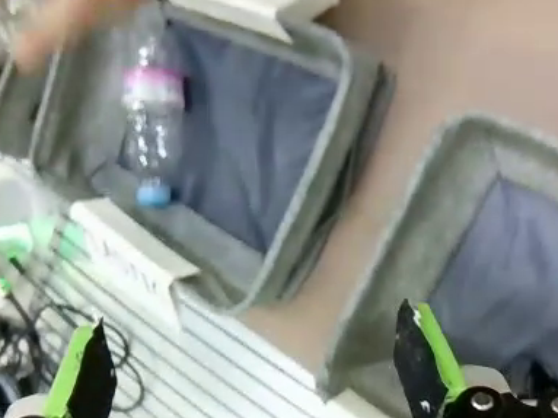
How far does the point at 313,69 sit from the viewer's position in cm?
44.7

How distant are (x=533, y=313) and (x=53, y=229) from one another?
673mm

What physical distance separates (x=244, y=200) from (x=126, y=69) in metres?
0.184

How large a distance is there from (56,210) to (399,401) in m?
0.588

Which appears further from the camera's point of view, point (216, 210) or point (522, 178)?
point (216, 210)

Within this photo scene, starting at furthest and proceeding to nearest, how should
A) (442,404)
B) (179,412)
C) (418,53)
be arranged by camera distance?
1. (179,412)
2. (418,53)
3. (442,404)

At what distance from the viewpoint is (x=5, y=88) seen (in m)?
0.480

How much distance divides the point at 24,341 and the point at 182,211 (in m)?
0.490

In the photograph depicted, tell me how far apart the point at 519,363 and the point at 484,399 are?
317 millimetres

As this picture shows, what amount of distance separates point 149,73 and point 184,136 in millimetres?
72

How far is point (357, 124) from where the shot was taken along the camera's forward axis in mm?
389

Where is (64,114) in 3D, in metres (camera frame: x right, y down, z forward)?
(-0.213, -0.095, 0.499)

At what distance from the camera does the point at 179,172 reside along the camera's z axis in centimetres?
51.4

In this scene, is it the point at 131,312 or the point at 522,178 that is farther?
the point at 131,312

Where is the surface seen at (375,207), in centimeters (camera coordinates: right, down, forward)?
(8.0, -0.1, 43.7)

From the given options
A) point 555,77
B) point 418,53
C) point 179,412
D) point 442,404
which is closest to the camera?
point 442,404

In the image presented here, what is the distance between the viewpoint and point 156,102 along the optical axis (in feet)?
1.548

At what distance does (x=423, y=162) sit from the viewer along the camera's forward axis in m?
0.320

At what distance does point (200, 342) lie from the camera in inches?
26.63

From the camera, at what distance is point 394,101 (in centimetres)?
42.9

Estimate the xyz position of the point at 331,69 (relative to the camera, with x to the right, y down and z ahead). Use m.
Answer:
(0.045, -0.116, 0.434)

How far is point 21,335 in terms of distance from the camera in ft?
2.594

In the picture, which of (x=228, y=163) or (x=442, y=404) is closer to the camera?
(x=442, y=404)
